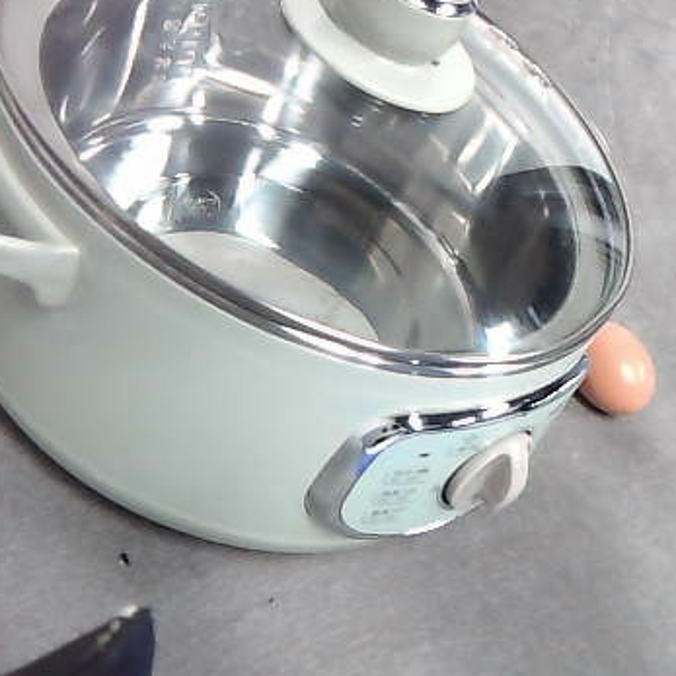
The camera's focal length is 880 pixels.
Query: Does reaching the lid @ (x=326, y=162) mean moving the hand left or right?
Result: Left.
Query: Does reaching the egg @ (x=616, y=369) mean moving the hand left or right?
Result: Right.
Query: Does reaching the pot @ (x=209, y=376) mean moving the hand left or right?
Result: Left.
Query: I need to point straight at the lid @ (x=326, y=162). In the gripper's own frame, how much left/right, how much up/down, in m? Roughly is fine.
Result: 0.06 m left, 0.06 m up.
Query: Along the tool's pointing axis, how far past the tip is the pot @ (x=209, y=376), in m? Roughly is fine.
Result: About 0.14 m.
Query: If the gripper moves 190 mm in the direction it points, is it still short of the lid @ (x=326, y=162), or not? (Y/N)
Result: Y.
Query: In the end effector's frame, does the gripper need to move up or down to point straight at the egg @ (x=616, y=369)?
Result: Down.
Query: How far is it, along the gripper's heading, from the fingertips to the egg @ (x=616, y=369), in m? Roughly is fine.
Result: About 0.37 m.
